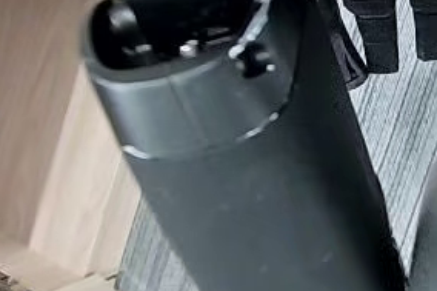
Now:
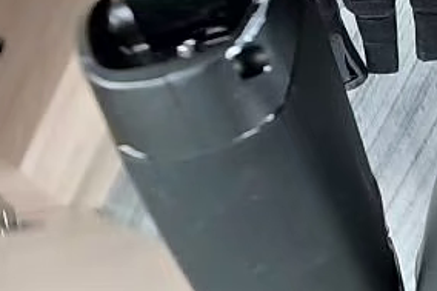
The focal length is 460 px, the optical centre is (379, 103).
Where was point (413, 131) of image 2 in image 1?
[420, 145]
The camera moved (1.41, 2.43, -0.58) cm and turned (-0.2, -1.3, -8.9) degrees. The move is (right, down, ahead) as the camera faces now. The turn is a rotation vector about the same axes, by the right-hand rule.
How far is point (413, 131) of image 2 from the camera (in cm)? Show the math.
Same point in image 1: (420, 145)
Lens distortion: small
Without the rotation = (420, 145) rotated by (0.2, 1.3, 8.9) degrees = (424, 150)
Parallax in y = 150 - 131 = 19 px
Pixels from centre = 150 - 103 = 47 px
Depth = (focal length × move down - pixels from centre × move ahead) / parallax = (460 × 2.43 - 47 × (-0.58)) / 19 = (1117.8 - (-27.26)) / 19 = 1145.06 / 19 = 60.3 cm
